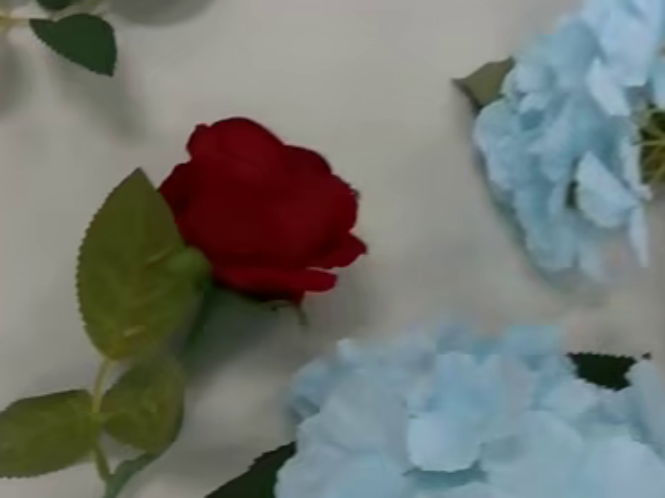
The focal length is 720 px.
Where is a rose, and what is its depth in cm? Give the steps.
Pixel: (262, 213)
Edges: (179, 165), (347, 265)
Size in pixels = √((347 − 179)² + (265 − 165)²) = 196 px
True size ≈ 7.1 cm
Distance from the camera = focal length × true size / size in pixels = 720 × 7.1 / 196 = 26.1 cm
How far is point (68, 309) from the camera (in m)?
0.294
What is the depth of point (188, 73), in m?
0.332
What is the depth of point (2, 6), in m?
0.316
